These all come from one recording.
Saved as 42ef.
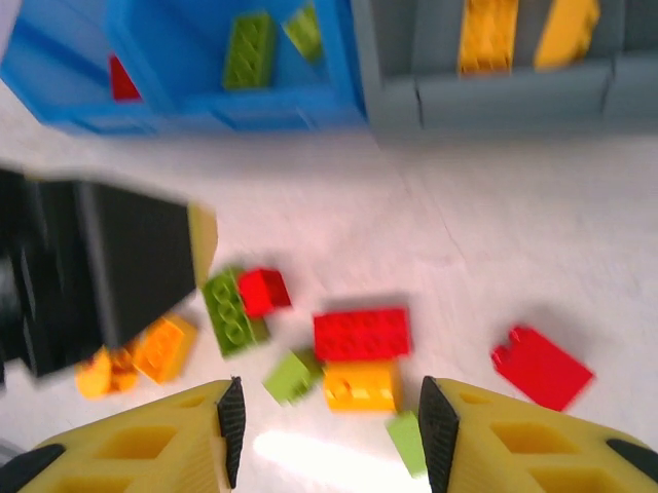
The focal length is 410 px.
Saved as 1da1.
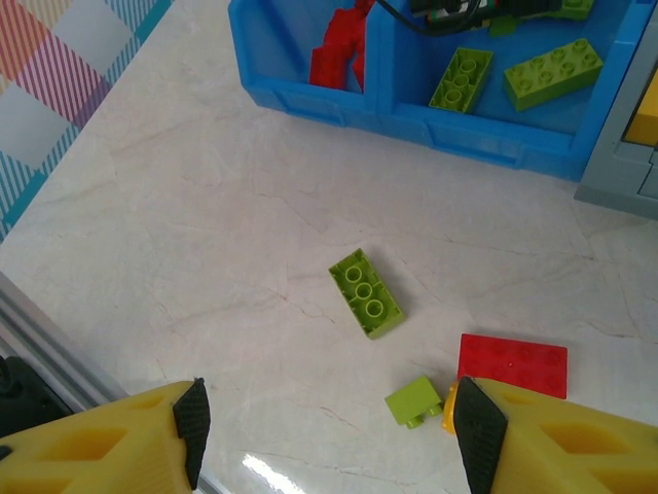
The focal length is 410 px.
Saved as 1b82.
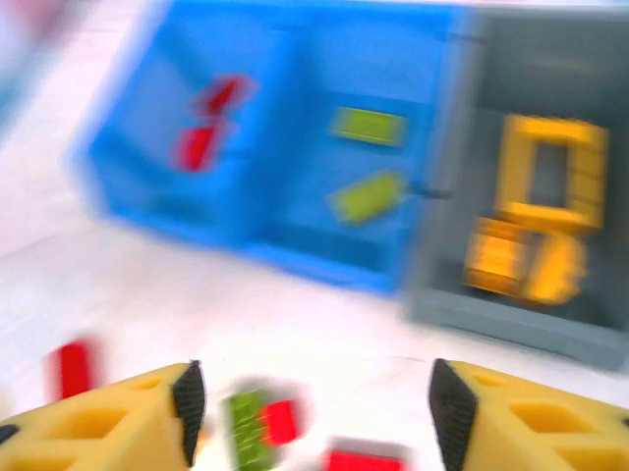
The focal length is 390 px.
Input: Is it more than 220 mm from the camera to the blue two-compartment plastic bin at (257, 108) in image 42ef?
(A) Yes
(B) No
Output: (A) Yes
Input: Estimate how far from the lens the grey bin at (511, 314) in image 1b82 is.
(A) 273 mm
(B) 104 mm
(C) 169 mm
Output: (A) 273 mm
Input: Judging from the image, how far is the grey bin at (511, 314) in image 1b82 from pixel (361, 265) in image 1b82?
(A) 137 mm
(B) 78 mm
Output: (A) 137 mm
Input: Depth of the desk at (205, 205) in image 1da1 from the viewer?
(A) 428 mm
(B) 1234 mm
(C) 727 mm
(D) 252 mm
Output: (A) 428 mm
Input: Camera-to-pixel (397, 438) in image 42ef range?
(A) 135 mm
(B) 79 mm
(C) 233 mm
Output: (C) 233 mm
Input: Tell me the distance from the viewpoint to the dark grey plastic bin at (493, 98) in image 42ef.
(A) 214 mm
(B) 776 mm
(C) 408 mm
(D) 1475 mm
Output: (A) 214 mm
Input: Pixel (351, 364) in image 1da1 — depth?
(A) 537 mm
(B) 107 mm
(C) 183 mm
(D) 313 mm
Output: (D) 313 mm
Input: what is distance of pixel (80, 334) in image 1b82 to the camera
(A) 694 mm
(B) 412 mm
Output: (B) 412 mm
